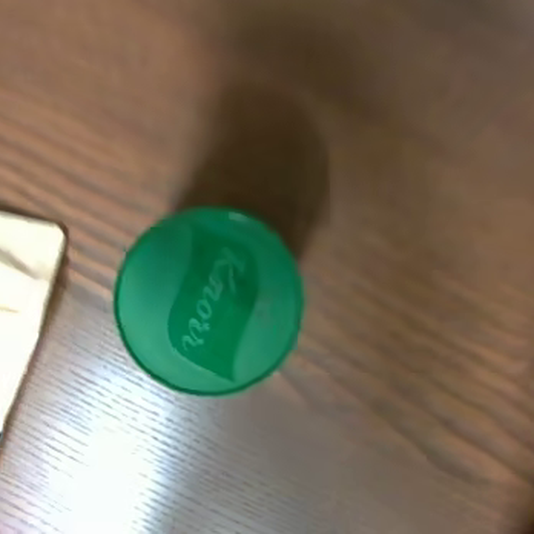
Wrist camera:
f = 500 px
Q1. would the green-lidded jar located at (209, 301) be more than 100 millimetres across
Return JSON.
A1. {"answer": false}

